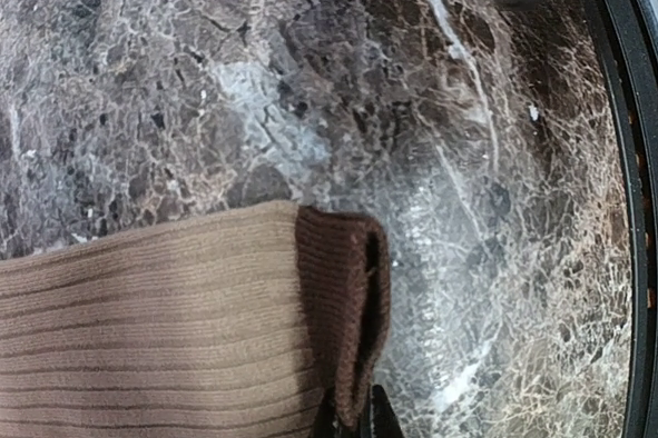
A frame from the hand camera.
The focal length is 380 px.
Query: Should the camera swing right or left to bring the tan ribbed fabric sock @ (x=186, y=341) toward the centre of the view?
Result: left
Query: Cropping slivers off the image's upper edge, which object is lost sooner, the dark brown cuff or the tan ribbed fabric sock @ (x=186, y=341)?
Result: the dark brown cuff
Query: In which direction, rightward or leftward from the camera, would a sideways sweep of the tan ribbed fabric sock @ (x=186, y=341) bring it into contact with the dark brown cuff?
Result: rightward
